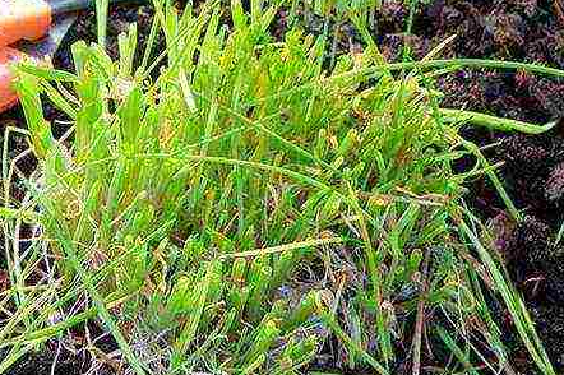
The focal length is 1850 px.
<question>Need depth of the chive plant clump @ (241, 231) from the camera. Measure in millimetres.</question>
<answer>About 449 mm.</answer>
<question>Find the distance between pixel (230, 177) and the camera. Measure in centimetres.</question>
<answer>About 44.7 cm.</answer>
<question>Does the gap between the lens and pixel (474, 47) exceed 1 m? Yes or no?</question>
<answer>No.</answer>
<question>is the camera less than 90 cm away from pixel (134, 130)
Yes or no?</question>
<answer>Yes.</answer>
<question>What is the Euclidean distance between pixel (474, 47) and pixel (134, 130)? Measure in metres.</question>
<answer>About 0.131 m.</answer>
